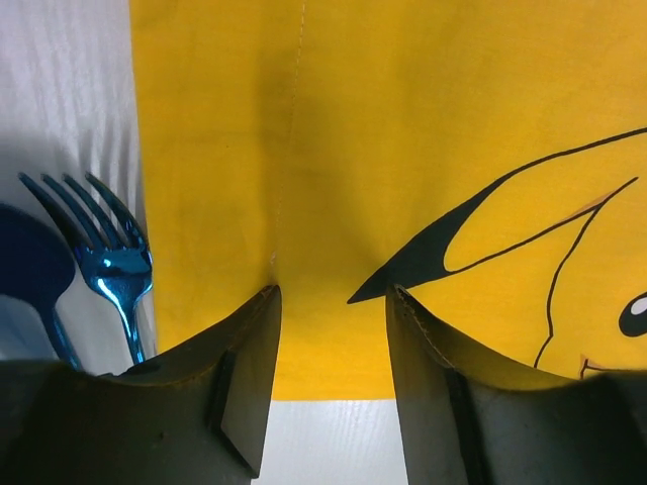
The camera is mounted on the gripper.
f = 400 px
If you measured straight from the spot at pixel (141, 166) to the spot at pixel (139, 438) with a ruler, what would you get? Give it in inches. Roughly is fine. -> It comes to 3 in.
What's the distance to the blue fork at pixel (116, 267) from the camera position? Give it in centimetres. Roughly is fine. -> It's 13 cm away.
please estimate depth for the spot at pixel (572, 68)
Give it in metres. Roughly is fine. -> Roughly 0.12 m from the viewpoint.
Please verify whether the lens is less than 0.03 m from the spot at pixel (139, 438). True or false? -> false
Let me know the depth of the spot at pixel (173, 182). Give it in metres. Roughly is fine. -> It's about 0.12 m away.
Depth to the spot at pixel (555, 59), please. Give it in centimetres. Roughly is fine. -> I'd say 12 cm.
